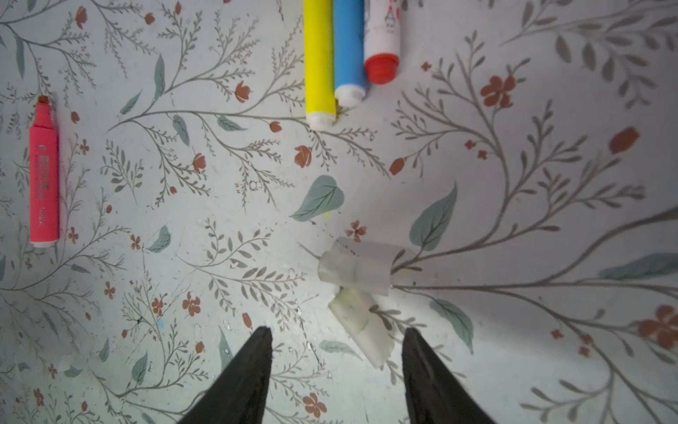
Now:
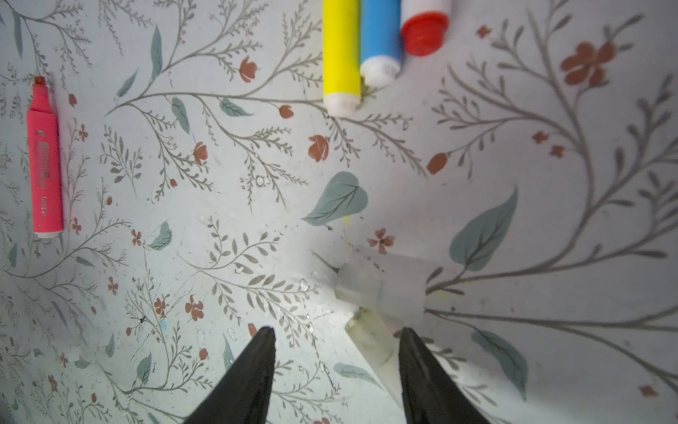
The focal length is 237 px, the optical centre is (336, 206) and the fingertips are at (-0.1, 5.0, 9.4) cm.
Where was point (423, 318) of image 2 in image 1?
[391, 293]
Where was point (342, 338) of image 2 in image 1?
[326, 317]
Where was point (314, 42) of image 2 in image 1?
[298, 71]
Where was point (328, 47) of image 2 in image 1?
[308, 75]
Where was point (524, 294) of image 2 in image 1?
[466, 267]
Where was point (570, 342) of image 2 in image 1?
[501, 302]
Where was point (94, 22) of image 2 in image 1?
[100, 49]
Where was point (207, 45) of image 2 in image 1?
[206, 71]
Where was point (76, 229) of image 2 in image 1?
[73, 237]
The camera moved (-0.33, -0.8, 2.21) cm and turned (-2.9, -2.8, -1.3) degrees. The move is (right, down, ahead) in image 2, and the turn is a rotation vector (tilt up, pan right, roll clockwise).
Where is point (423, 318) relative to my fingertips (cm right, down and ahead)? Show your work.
Match in image 1: (391, 293)
Lens distortion: small
With the camera's turn undone = (391, 293) rotated by (2.9, 2.8, 1.3) degrees = (400, 282)
Disparity in y = 282 - 318 = -36 px
Pixels from centre = 282 - 206 = 76 px
Depth = (focal length * move down - pixels from centre * move ahead) / disparity = (237 * (-0.8) - 76 * 2.21) / (-36) = (-189.6 - 167.96) / (-36) = -357.56 / (-36) = 9.9 cm
Right of the camera ≈ 3.6 cm
Down from the camera ≈ 4.4 cm
Offset = (right, down, depth) - fingertips = (3.6, 4.4, 9.9) - (-0.1, 5.0, 9.4) = (3.7, -0.6, 0.5) cm
Would the fingertips close on that exact spot? maybe
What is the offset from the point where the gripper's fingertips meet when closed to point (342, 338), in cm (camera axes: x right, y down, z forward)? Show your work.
Match in image 1: (326, 317)
Lens distortion: small
With the camera's turn undone = (326, 317) rotated by (2.9, 2.8, 1.3) degrees = (335, 302)
Disparity in y = 302 - 338 = -36 px
Pixels from centre = 302 - 206 = 96 px
Depth = (focal length * move down - pixels from centre * move ahead) / disparity = (237 * (-0.8) - 96 * 2.21) / (-36) = (-189.6 - 212.16) / (-36) = -401.76 / (-36) = 11.2 cm
Right of the camera ≈ 0.3 cm
Down from the camera ≈ 5.9 cm
Offset = (right, down, depth) - fingertips = (0.3, 5.9, 11.2) - (-0.1, 5.0, 9.4) = (0.4, 0.9, 1.8) cm
Would the fingertips close on that exact spot? maybe
